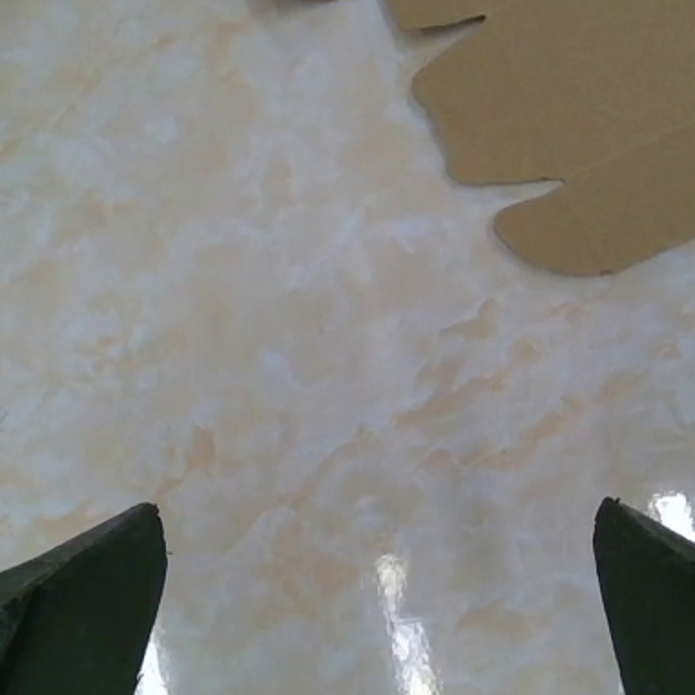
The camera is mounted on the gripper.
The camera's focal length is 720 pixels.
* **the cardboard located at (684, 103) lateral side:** Right
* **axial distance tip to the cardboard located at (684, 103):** 23.5 cm
